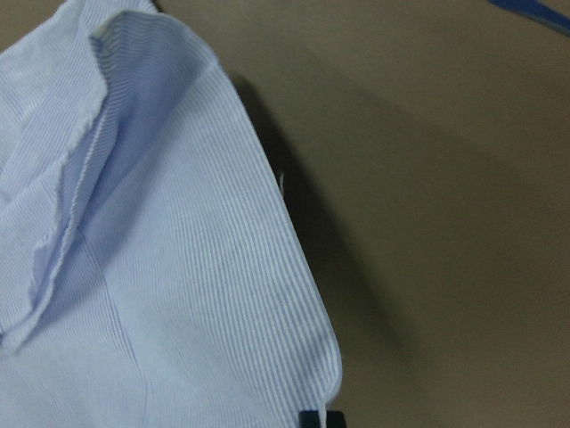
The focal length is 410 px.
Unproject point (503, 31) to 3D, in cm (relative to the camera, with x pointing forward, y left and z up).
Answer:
(19.2, -10.2, 8.5)

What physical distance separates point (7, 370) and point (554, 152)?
1.241 feet

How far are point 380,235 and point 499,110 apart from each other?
84 mm

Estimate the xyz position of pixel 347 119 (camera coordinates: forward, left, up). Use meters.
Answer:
(0.223, -0.033, 0.051)

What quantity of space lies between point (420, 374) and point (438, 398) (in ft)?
0.051

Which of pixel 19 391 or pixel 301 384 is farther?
pixel 19 391

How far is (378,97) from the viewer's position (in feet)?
0.709

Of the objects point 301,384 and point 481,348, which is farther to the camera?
point 481,348

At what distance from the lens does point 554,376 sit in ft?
0.659

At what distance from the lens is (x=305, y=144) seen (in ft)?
0.763

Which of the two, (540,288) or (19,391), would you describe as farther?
(19,391)

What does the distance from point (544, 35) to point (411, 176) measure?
3.38 inches

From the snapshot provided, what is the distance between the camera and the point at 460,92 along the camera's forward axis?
0.202 m

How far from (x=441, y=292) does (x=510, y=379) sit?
0.054 meters

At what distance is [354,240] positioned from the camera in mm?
228

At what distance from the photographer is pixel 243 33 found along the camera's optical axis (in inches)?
9.40

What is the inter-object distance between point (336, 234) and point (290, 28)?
0.117m

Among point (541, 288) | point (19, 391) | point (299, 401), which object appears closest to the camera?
point (299, 401)

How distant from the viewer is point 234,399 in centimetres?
20.5

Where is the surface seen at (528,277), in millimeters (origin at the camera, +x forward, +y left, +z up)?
(200, -118, -32)

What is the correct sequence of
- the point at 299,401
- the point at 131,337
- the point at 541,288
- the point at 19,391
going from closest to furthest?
the point at 299,401
the point at 541,288
the point at 131,337
the point at 19,391

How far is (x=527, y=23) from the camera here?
0.189m

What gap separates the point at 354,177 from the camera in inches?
8.84
